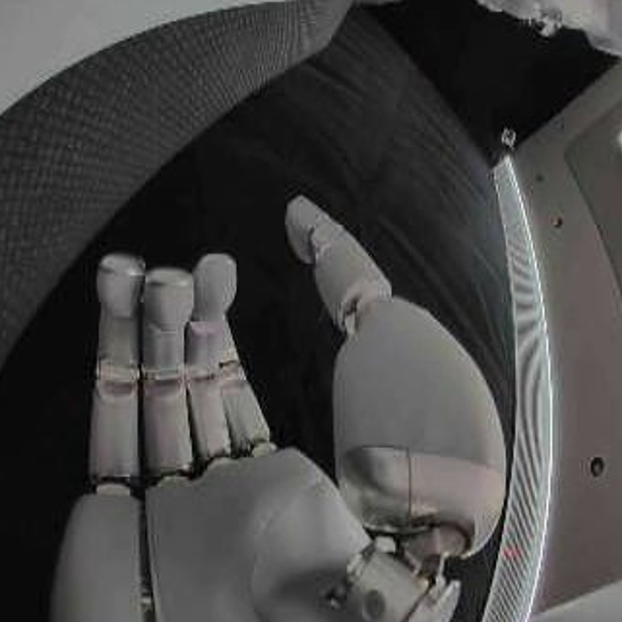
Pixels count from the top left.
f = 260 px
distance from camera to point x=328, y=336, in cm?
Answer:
68.0cm
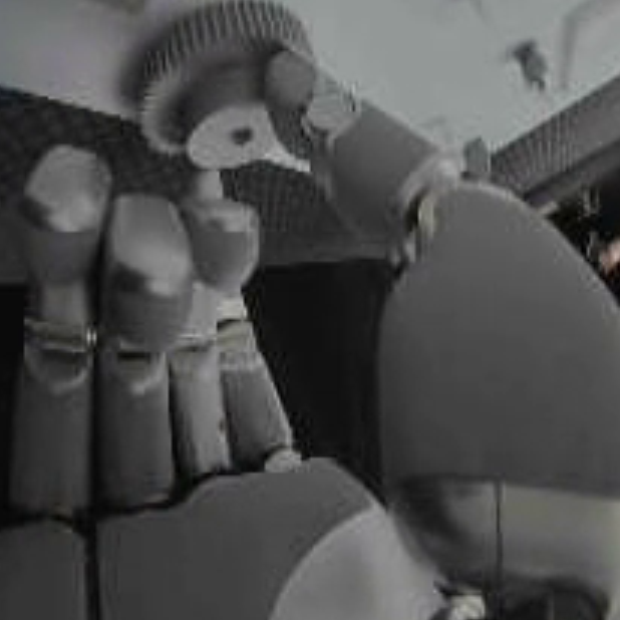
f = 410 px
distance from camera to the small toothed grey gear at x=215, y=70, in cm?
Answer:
10.4cm
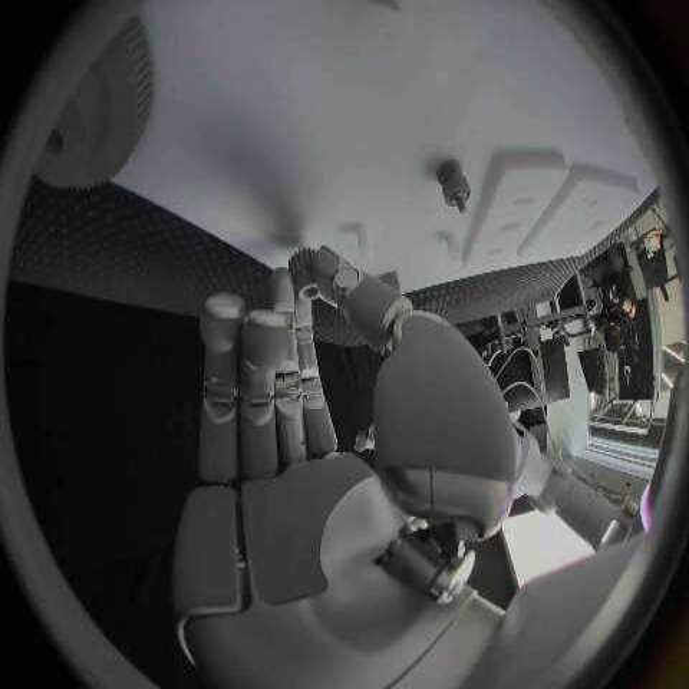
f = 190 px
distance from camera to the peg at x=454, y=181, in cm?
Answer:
7.0cm
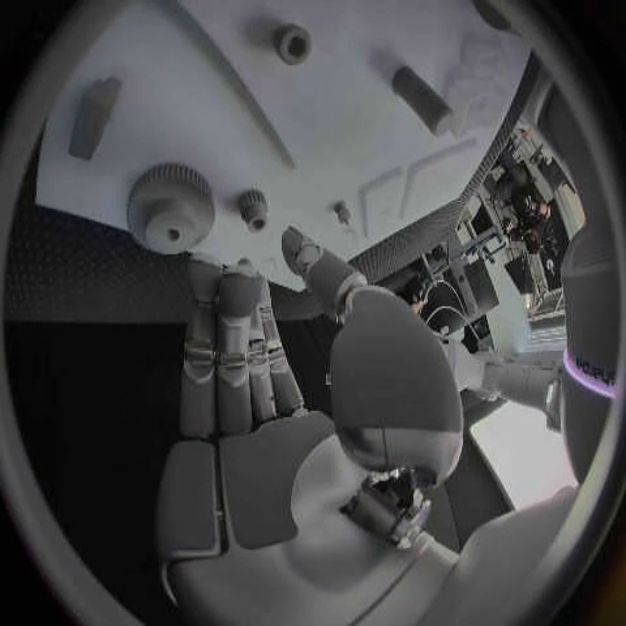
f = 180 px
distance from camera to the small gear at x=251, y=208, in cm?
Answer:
11.6cm
